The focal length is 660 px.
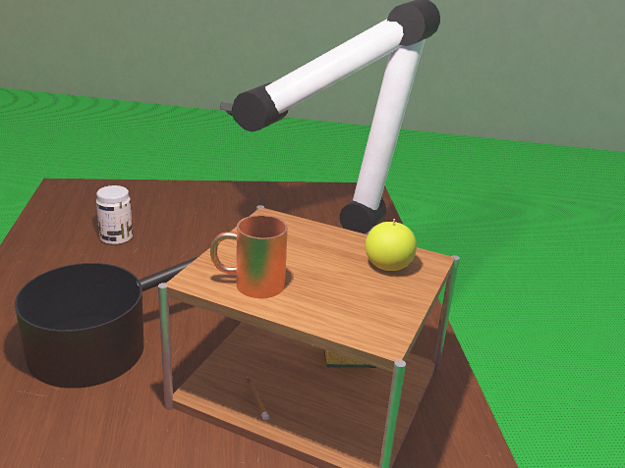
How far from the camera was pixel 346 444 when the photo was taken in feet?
3.160

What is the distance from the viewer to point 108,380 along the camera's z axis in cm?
107.0

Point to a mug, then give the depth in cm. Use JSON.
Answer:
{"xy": [256, 255], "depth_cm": 87.7}

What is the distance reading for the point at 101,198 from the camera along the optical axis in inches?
55.15

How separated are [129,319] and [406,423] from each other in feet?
1.522

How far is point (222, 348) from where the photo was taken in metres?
1.136

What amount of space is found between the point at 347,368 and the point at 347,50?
558mm

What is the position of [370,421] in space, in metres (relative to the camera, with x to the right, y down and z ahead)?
(0.088, 0.284, 1.008)

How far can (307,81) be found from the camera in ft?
3.851

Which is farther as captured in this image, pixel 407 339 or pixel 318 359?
pixel 318 359

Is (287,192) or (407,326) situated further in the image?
(287,192)

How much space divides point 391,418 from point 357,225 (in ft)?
1.954

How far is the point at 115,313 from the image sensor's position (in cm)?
121.0

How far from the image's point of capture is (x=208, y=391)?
1.041 meters

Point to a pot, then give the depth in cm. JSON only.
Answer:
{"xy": [83, 308], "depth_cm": 120.4}

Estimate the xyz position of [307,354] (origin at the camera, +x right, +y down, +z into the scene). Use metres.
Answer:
(-0.009, 0.207, 1.136)

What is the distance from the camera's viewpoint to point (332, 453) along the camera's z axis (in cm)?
94.7

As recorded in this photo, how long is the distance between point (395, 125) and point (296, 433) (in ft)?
2.013

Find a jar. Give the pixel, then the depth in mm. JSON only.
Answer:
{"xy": [114, 215], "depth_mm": 1414}

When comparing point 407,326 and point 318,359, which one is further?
point 318,359
